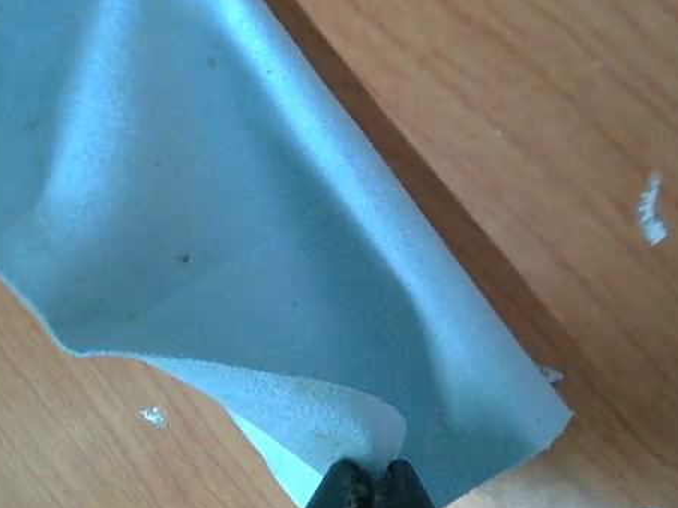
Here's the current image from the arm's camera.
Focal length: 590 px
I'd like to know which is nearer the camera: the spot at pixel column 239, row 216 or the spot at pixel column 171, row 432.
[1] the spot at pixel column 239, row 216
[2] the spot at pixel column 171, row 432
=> 1
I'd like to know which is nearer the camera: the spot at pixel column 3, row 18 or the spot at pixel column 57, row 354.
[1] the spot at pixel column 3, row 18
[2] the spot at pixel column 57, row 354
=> 1
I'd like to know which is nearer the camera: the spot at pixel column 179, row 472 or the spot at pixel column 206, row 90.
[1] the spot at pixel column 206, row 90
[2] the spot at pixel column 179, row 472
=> 1
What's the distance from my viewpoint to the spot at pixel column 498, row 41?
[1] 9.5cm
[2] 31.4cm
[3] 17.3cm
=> 1
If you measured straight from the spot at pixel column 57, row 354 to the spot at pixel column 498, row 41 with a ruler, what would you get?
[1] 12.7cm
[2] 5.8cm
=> 1
